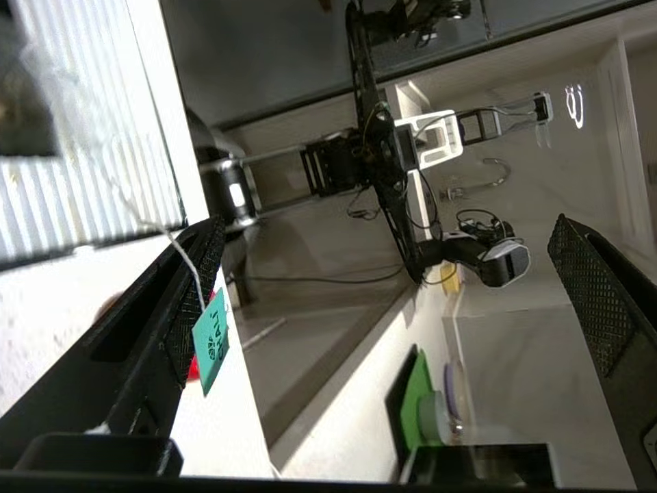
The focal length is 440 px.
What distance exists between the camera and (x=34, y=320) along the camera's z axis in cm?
27.4

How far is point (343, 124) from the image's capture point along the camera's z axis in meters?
1.408

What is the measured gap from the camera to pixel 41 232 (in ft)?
0.440

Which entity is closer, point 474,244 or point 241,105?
point 474,244

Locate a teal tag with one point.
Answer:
[210,339]

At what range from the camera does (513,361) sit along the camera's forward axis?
1299mm

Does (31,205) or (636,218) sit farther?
(636,218)

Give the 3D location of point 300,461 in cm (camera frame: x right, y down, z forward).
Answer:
(-3.1, 25.0, 51.3)

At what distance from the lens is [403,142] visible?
103.1 centimetres

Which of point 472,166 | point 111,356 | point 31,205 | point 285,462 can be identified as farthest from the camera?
point 472,166

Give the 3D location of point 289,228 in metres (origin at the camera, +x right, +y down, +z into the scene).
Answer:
(-0.130, -0.063, 1.538)

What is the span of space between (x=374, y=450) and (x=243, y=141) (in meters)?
1.122

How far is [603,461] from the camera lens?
1089 mm

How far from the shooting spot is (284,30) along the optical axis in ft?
4.486

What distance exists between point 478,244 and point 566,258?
101.0 cm

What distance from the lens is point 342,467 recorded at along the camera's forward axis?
1.974ft

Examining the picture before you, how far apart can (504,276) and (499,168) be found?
32.85 inches

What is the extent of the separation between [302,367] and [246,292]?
2.720 ft
